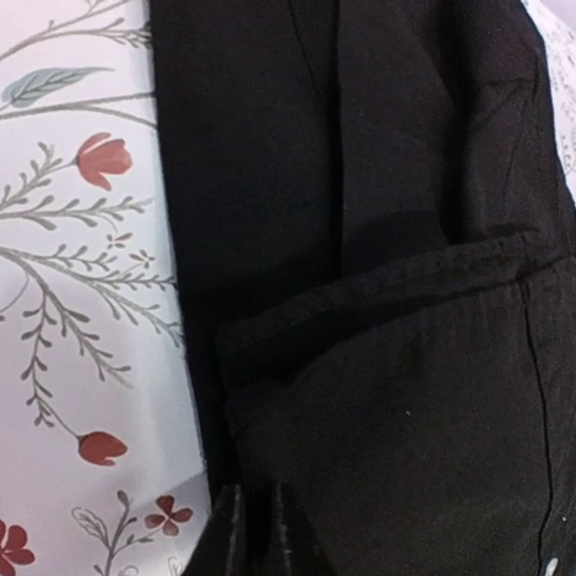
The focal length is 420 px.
> Along the approach axis, how far is the plain black cloth shirt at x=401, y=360 ahead of the jaws?
approximately 3.6 cm
> Is the plain black cloth shirt higher or lower than the gripper's aim point in the wrist camera, and by what distance?
up by 1.6 cm
> Does reaching the plain black cloth shirt mean moving the hand left or right?
right
